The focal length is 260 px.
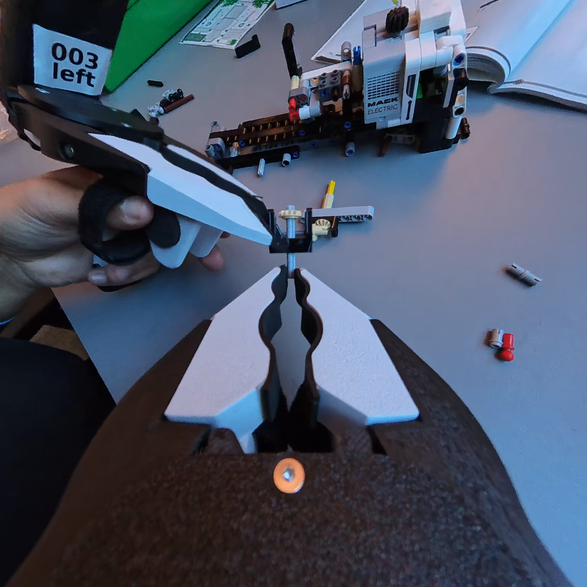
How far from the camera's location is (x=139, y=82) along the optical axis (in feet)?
1.246

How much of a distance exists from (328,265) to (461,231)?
0.090 metres

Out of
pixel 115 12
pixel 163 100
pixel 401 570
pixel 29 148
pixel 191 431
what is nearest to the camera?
pixel 401 570

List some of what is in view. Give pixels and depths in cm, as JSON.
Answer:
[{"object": "open booklet", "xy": [549, 46], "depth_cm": 19.8}]

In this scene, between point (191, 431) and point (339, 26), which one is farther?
point (339, 26)

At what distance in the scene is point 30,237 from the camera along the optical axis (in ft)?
0.514

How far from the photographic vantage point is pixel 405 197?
7.60 inches

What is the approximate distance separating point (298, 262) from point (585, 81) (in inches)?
9.20

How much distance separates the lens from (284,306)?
187 millimetres

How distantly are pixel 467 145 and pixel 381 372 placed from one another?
8.15 inches

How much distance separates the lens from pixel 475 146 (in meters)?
0.192

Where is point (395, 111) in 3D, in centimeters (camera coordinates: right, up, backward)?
(6.9, 12.3, -17.7)

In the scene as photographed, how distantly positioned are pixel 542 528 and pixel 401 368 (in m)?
0.119

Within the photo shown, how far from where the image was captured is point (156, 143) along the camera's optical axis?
0.166 meters

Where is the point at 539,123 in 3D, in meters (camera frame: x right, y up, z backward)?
(0.175, 0.120, -0.185)

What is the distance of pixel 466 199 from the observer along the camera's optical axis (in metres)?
0.179

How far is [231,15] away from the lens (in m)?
0.373
